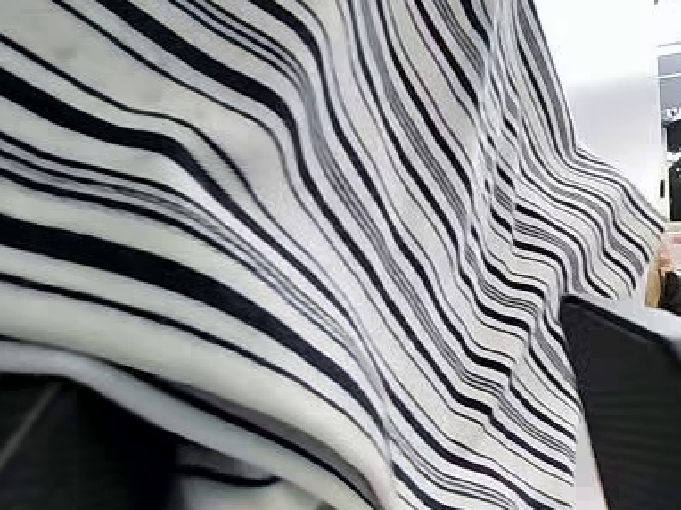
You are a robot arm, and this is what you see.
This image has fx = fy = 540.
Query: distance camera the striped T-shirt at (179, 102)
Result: 0.084 metres
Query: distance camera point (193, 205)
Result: 0.078 metres
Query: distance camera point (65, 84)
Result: 0.079 metres
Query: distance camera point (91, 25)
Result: 0.083 metres
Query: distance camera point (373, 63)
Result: 0.126 metres
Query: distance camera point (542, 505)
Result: 0.190 metres
